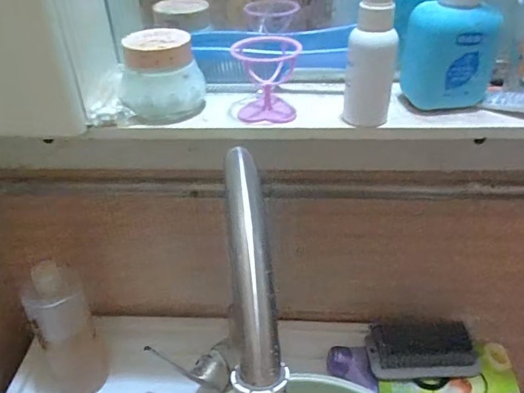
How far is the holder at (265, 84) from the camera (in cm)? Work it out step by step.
Edge pixels: (266, 35), (266, 122)
True size across the line of sight ≈ 7.5 cm
Size in pixels = 122 - 35 = 87 px
Focal length ≈ 460 px
Distance = focal length · true size / size in pixels = 460 · 7.5 / 87 = 39.7 cm
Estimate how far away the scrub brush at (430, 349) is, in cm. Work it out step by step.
Edge pixels: (366, 351), (474, 346)
True size across the line of sight ≈ 13.9 cm
Size in pixels = √((474 - 366)² + (351 - 346)²) = 108 px
Distance = focal length · true size / size in pixels = 460 · 13.9 / 108 = 59.2 cm
